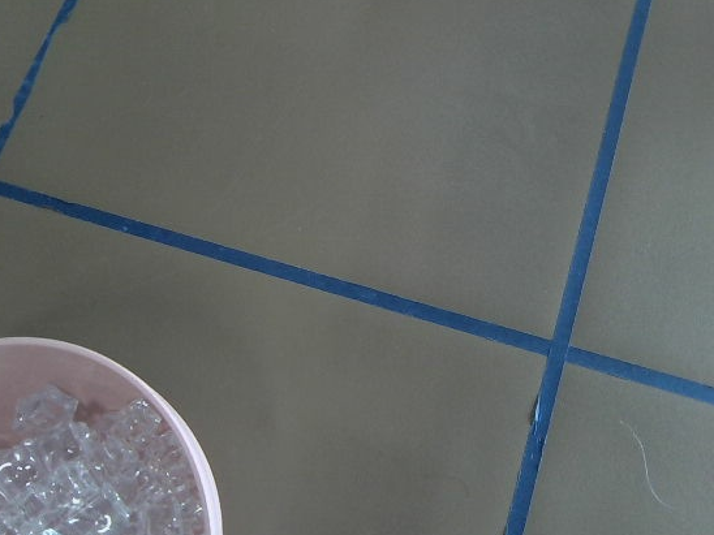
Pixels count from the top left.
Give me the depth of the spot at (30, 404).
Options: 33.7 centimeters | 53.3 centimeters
33.7 centimeters

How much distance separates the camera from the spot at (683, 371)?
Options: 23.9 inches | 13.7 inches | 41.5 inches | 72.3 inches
13.7 inches

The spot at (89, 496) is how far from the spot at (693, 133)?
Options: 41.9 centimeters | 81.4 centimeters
41.9 centimeters

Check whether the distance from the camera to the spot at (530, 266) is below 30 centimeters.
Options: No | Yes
No

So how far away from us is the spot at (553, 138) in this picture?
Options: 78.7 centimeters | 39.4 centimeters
39.4 centimeters

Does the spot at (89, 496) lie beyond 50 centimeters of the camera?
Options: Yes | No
No

